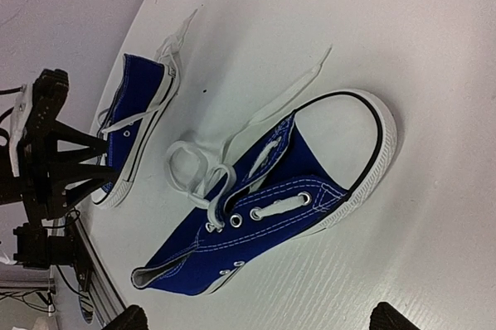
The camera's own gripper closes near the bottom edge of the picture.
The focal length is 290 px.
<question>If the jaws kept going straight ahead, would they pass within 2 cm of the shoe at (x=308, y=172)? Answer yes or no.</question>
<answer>No</answer>
